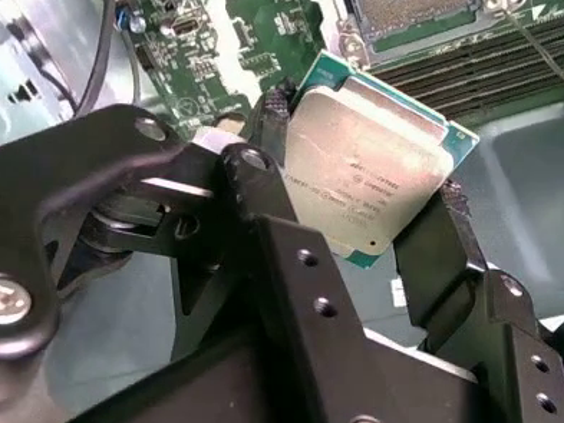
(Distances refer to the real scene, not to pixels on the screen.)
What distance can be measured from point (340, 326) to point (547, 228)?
7.50 inches

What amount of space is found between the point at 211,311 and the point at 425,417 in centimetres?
3.9

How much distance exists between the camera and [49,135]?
0.092m

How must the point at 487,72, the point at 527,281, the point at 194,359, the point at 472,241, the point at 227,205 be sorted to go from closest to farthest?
the point at 194,359 → the point at 227,205 → the point at 472,241 → the point at 527,281 → the point at 487,72

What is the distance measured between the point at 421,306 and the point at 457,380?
0.151 ft

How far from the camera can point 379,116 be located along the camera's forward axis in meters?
0.141

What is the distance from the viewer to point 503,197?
0.261m

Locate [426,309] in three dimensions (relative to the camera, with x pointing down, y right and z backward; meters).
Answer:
(0.023, 0.034, -0.133)

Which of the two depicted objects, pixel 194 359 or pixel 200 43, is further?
pixel 200 43

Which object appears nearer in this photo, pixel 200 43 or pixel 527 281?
pixel 527 281

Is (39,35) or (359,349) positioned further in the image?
(39,35)

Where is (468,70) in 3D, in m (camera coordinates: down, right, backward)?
(-0.073, 0.097, -0.288)

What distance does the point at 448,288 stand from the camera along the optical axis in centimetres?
12.9

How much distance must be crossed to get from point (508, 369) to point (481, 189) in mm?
191

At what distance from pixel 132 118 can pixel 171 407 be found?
0.196 ft

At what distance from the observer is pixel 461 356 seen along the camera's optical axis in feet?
0.354

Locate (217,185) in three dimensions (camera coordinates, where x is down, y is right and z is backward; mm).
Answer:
(-5, -13, -113)

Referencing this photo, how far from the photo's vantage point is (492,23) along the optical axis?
0.272 m

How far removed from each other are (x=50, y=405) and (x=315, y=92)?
92 millimetres

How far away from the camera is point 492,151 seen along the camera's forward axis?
0.294 m

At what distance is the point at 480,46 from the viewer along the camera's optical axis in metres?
0.280

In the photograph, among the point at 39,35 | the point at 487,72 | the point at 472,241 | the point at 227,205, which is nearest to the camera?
the point at 227,205

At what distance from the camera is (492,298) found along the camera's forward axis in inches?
4.39
